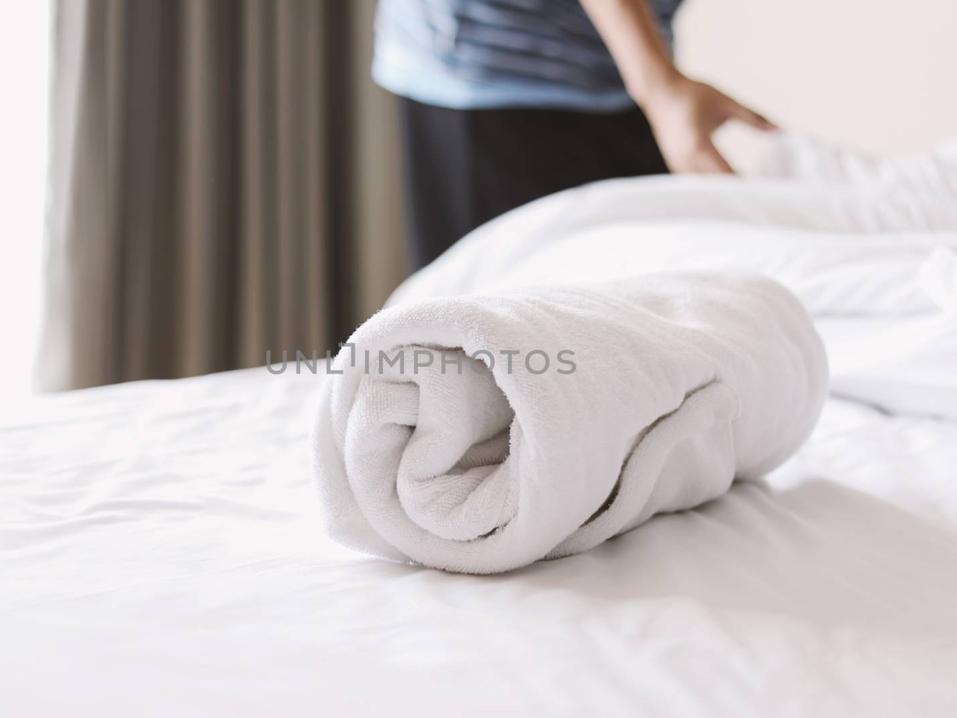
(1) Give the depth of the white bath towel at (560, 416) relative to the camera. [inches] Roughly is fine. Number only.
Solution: 30
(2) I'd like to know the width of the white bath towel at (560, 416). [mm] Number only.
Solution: 143
